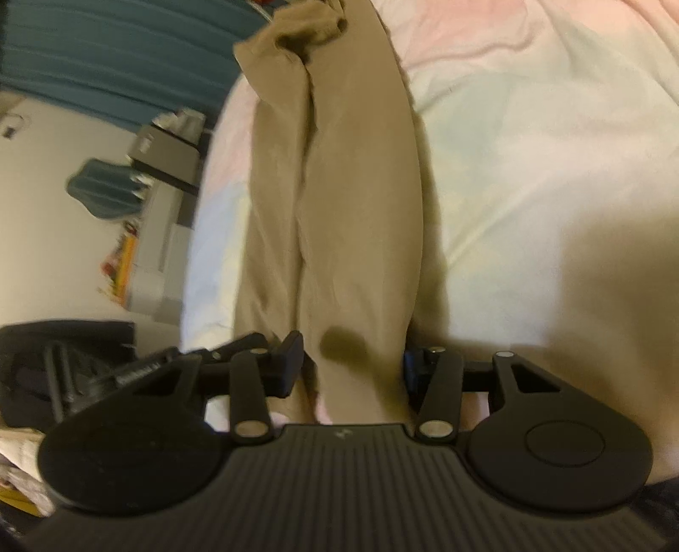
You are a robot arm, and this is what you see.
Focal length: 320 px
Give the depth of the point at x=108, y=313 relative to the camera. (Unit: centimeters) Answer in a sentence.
The range from the camera to the point at x=108, y=313 is 120.6 cm.
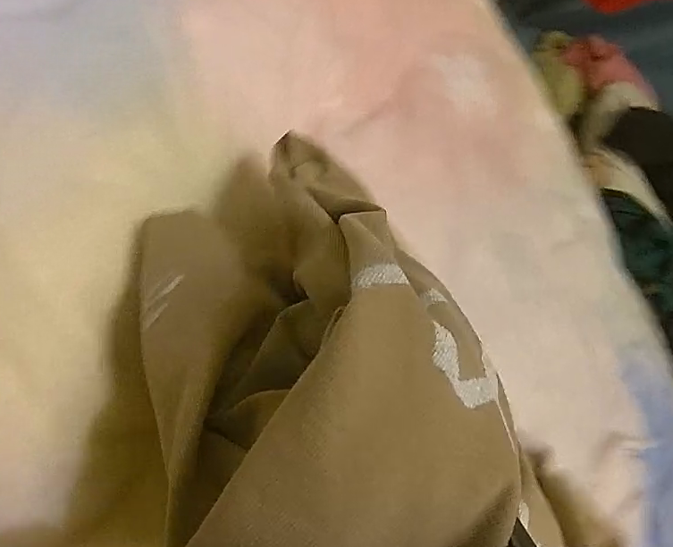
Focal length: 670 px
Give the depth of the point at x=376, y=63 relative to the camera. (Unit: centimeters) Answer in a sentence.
The range from the camera to the point at x=376, y=63 is 36.1 cm.
